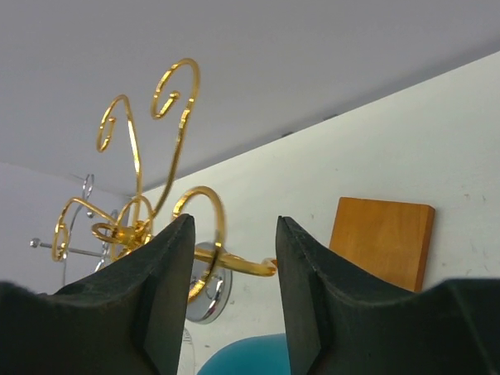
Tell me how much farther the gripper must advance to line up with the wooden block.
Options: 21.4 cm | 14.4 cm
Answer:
14.4 cm
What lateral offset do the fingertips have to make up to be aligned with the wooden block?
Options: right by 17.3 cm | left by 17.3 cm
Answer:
right by 17.3 cm
